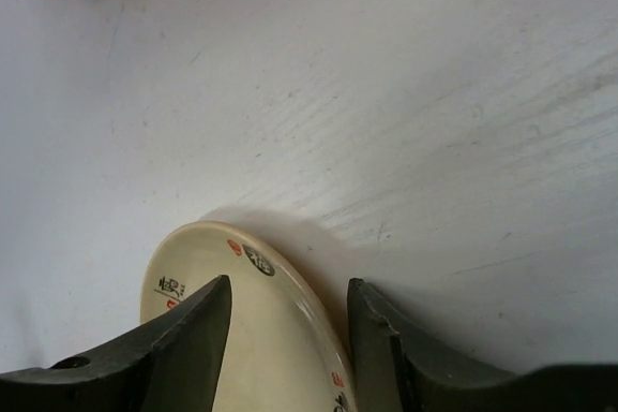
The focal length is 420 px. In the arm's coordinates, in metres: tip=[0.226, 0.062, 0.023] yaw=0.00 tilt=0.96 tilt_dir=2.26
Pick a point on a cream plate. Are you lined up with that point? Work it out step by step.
Cream plate: at (276, 406)
Going straight down, the gripper lands at: (302, 281)
Offset right in the picture ≈ -0.022 m
Offset up in the picture ≈ -0.064 m
Picture right, in the arm's axes = (cos(yaw), sin(yaw)) = (cos(0.00), sin(0.00)) = (1.000, 0.000)
Picture up, in the arm's axes = (-sin(yaw), cos(yaw)) = (0.000, 1.000)
Move = offset right × picture right + offset up × picture up = -0.022 × (1.000, 0.000) + (-0.064) × (0.000, 1.000) = (-0.022, -0.064) m
New position = tip + move = (0.226, 0.062) + (-0.022, -0.064) = (0.204, -0.002) m
Distance to move = √((-0.022)² + (-0.064)²) = 0.068 m
Lined up (within 0.02 m)? 0.068 ≥ 0.02, so no
